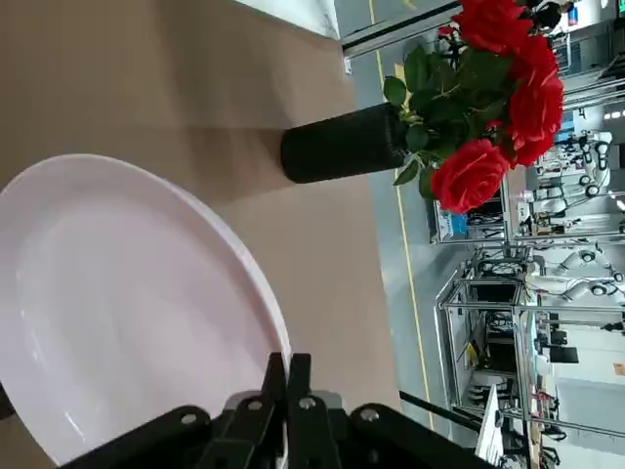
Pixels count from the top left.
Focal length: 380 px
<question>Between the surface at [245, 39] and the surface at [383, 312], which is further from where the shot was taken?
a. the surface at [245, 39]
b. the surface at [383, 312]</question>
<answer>b. the surface at [383, 312]</answer>
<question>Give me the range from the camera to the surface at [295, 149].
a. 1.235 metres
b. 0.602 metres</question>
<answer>b. 0.602 metres</answer>
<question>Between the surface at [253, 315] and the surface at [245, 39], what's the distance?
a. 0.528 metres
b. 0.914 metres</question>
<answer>a. 0.528 metres</answer>
